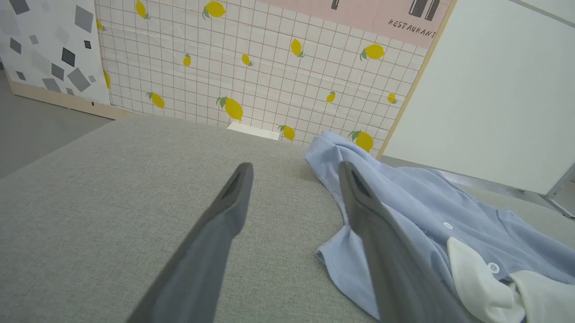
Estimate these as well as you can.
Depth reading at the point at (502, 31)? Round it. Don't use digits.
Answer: thirty-three inches
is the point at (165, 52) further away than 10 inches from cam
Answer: yes
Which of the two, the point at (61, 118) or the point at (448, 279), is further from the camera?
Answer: the point at (61, 118)
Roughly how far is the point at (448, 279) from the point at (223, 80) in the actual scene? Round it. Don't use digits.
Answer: thirty-six inches
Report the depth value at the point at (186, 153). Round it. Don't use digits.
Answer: fourteen inches
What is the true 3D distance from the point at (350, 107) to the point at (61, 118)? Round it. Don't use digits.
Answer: fifty-two inches
